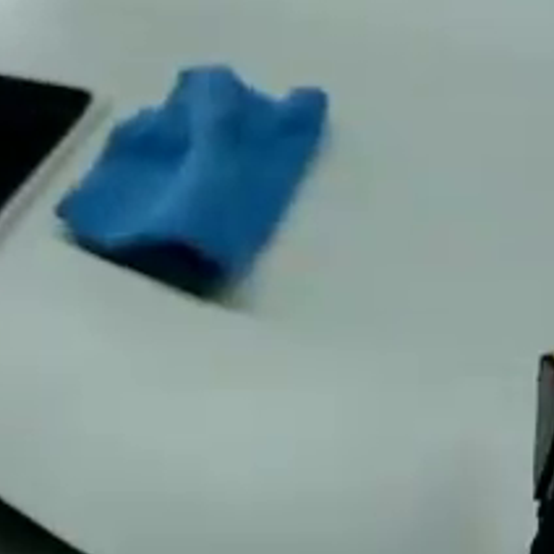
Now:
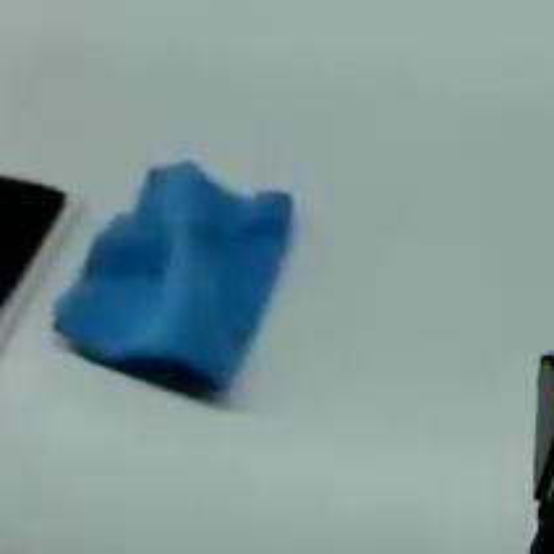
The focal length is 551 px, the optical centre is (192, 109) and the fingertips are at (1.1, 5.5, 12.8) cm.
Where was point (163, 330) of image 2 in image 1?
[174, 215]
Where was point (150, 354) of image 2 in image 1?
[157, 239]
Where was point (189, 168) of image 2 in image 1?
[222, 71]
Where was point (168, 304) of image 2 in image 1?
[183, 191]
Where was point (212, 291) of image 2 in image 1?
[232, 180]
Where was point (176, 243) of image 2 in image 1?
[199, 135]
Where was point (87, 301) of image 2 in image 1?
[97, 190]
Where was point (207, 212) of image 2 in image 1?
[237, 108]
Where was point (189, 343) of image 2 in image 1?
[200, 228]
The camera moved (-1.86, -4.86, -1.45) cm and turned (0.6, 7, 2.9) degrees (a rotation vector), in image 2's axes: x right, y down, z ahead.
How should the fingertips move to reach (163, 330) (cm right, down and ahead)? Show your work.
Match in image 1: (174, 215)
Lens distortion: too large to triangulate
Depth ≈ 21.2 cm
Right of the camera ≈ -1.2 cm
Down from the camera ≈ 9.0 cm
From the fingertips = (right, down, depth) - fingertips = (-1.2, 9.0, 21.2) - (1.1, 5.5, 12.8) = (-2.3, 3.5, 8.4) cm
Between the fingers? no
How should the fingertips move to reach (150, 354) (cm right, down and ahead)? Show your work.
Match in image 1: (157, 239)
Lens distortion: too large to triangulate
Depth ≈ 20.6 cm
Right of the camera ≈ -1.7 cm
Down from the camera ≈ 9.8 cm
From the fingertips = (right, down, depth) - fingertips = (-1.7, 9.8, 20.6) - (1.1, 5.5, 12.8) = (-2.8, 4.3, 7.8) cm
Between the fingers? no
